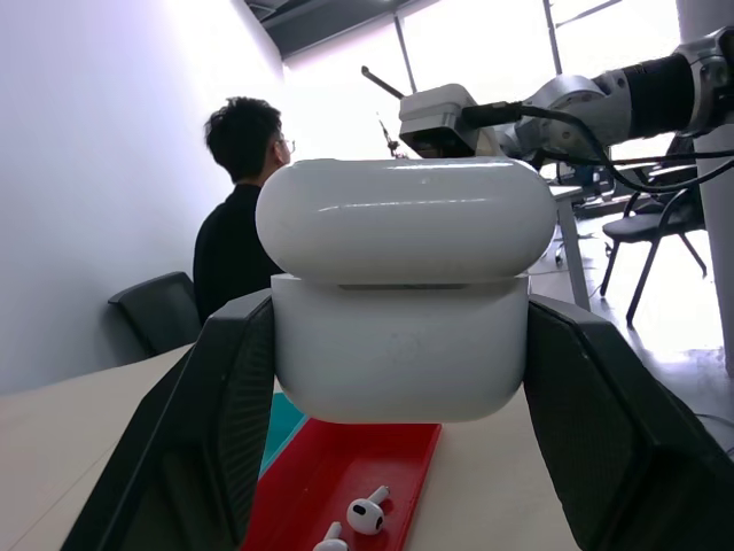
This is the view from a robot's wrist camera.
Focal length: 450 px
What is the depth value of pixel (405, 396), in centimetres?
8.9
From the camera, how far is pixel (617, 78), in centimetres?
35.7
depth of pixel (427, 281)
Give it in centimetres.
8.4
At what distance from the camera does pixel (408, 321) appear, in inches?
3.4
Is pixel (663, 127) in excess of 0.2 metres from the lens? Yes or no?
yes
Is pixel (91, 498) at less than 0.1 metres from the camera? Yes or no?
yes
